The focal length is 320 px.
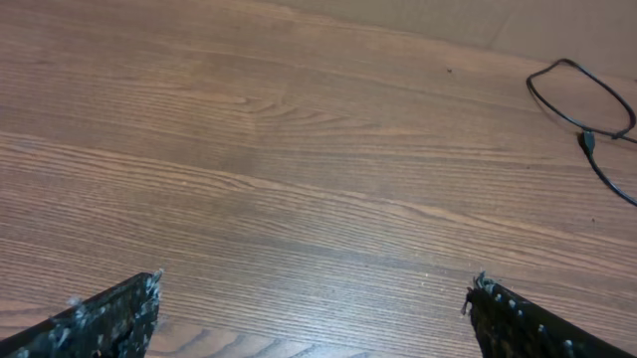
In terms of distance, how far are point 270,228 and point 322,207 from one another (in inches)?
2.48

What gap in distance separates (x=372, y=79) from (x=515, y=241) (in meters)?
0.301

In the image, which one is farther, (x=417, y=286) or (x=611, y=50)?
(x=611, y=50)

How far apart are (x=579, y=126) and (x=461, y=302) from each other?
15.63 inches

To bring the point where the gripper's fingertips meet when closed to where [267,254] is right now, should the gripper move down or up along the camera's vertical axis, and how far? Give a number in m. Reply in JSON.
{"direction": "down", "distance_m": 0.040}

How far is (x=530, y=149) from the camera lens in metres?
0.469

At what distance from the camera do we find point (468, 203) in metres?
0.395

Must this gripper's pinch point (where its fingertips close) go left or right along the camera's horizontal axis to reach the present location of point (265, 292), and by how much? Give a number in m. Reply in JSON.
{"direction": "left", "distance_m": 0.049}

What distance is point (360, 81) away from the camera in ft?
1.632

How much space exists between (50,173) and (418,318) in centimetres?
40.1

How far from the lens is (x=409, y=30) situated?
1.972 ft

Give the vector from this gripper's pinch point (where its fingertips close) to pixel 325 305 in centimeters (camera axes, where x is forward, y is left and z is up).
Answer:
(20.6, -0.7, -8.4)

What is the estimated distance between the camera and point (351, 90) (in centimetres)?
48.1

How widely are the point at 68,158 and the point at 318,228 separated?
28.0 centimetres

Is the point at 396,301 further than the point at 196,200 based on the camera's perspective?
No

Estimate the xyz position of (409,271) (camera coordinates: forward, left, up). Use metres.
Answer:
(0.333, -0.093, -0.095)

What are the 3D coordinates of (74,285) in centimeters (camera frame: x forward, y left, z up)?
(27.8, 21.3, -9.2)

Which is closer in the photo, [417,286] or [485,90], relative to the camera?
[417,286]

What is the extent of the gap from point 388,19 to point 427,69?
5.11 inches

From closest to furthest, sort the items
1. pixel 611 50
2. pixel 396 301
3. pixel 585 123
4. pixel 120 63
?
1. pixel 396 301
2. pixel 120 63
3. pixel 585 123
4. pixel 611 50

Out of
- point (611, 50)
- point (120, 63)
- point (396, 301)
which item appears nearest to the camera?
point (396, 301)

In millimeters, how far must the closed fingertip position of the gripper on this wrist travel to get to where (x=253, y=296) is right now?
222

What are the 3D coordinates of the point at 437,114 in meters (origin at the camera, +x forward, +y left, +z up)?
(0.480, -0.176, 0.096)

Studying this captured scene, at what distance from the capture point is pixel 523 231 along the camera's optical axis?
0.383 m

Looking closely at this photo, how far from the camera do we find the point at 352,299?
308 mm

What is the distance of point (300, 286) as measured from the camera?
1.008 feet

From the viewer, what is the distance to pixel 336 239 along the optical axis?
13.44 inches
